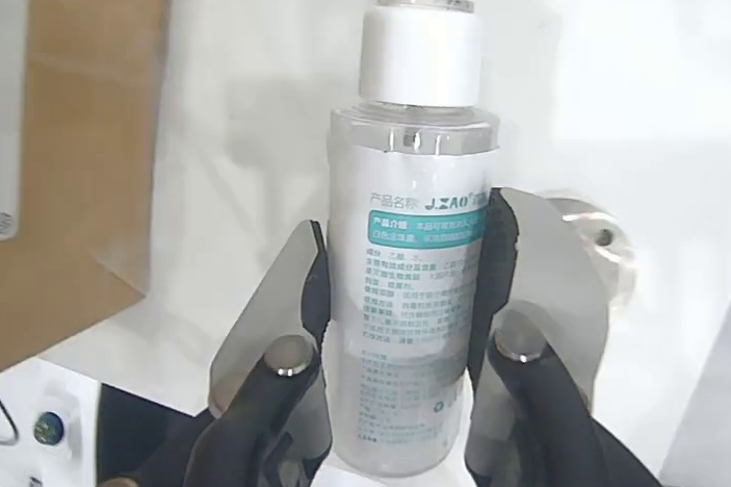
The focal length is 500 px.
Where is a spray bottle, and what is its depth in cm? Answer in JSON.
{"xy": [413, 151], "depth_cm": 10.0}
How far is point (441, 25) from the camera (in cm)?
9.9
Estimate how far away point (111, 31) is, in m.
0.188
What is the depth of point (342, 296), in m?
0.117
